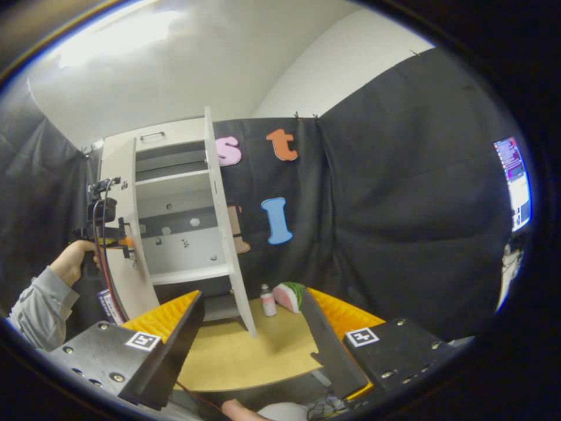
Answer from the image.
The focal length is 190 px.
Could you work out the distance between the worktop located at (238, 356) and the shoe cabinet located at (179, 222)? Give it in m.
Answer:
0.815
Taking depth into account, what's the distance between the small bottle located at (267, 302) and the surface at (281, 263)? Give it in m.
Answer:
0.340
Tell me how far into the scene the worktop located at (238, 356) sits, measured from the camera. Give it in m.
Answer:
0.501
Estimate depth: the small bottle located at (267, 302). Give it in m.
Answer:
0.850
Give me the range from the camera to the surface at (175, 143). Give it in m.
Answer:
0.672
